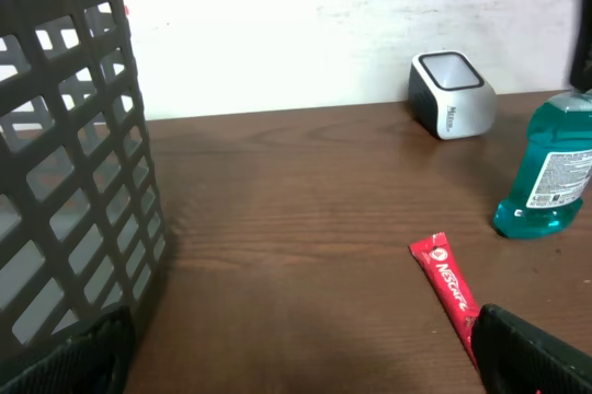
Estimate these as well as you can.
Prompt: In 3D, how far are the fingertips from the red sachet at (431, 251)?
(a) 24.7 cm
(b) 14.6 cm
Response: a

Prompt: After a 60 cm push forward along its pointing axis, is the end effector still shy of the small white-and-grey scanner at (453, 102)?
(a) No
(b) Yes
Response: a

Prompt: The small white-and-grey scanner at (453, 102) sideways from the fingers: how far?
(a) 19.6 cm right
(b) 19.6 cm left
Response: a

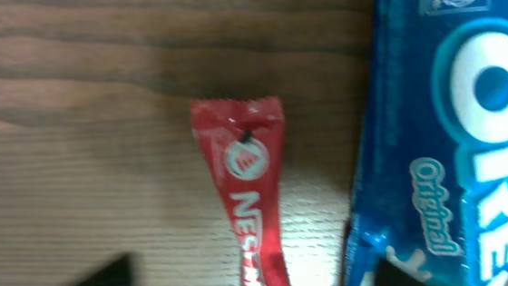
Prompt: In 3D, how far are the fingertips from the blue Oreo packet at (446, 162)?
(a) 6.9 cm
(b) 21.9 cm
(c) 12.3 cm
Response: a

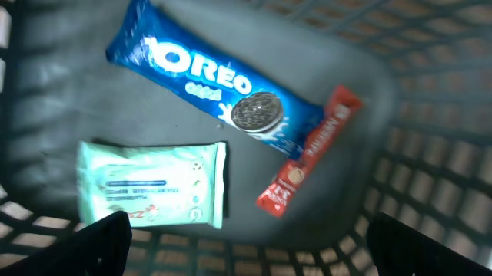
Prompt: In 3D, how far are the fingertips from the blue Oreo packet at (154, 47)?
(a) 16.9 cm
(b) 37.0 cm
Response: a

